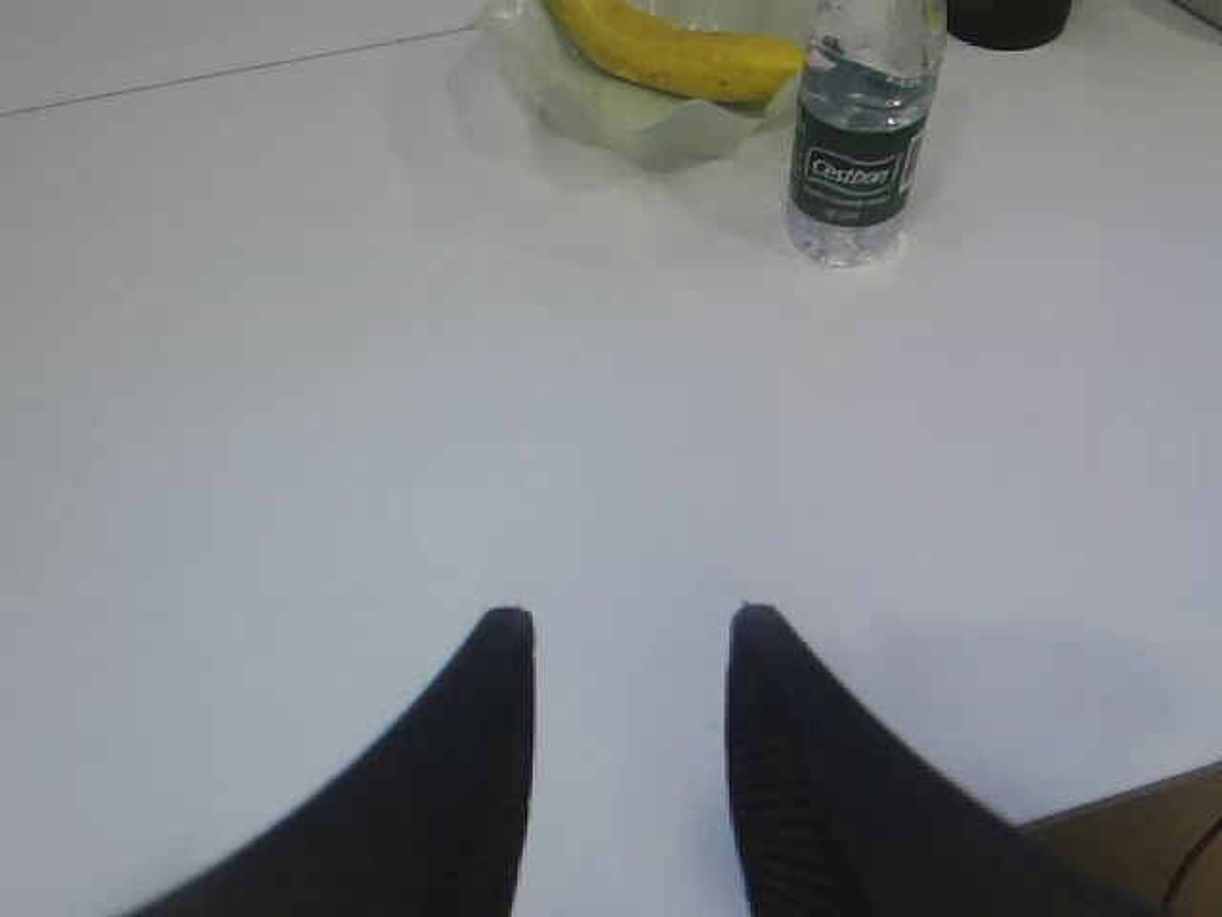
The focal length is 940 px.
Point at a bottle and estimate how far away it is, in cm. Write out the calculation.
Position in the image: (871, 48)
Endpoints: (799, 117), (921, 138)
Apparent span = √((921 − 799)² + (138 − 117)²) = 124 px
Real span ≈ 5.6 cm
Distance from the camera = focal length × real span ÷ apparent span = 940 × 5.6 ÷ 124 = 42.5 cm
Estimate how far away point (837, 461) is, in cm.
40.6
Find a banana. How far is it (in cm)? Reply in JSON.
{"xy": [625, 39], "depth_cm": 57.7}
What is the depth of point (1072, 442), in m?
0.405
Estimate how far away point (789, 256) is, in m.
0.489
